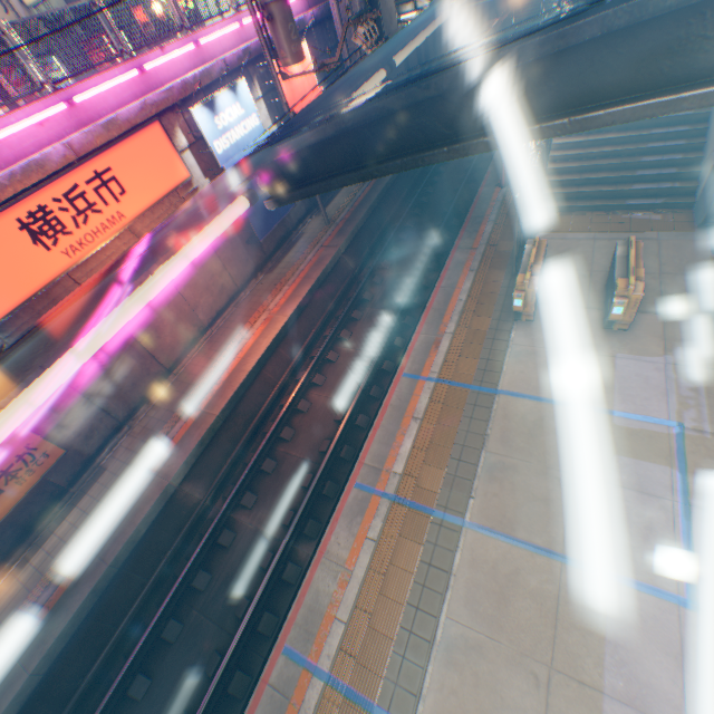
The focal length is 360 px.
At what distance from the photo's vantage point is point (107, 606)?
8039 mm

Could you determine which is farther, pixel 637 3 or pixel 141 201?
pixel 141 201

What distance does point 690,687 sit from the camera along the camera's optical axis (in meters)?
4.64

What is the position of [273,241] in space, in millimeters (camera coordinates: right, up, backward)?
(-3459, 4806, -14859)

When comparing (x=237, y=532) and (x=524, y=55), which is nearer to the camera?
(x=524, y=55)

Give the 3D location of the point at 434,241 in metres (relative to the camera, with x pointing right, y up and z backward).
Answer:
(3.10, 4.61, -14.27)

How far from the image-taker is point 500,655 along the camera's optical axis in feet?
17.4

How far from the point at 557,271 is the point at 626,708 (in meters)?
9.15

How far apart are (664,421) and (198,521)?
10963 mm

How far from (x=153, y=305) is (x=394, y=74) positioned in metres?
14.6

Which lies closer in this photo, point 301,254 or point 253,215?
point 253,215

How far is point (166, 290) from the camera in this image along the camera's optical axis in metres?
11.1

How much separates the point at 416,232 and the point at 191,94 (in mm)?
9411

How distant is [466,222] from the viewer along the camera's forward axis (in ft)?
42.7

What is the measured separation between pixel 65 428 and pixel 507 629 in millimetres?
10810

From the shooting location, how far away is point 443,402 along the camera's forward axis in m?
8.39

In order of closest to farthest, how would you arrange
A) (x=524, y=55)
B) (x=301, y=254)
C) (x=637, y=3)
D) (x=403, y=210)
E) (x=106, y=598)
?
(x=637, y=3), (x=524, y=55), (x=106, y=598), (x=301, y=254), (x=403, y=210)

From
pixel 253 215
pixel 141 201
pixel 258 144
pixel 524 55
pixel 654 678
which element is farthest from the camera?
pixel 253 215

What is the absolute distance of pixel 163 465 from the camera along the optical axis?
9.41 meters

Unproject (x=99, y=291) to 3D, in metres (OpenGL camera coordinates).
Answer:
(-1.18, 0.30, -1.64)

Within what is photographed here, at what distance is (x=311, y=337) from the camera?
41.7 feet

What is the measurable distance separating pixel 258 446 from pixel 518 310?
8.02 metres

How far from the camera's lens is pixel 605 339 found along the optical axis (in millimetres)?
8297
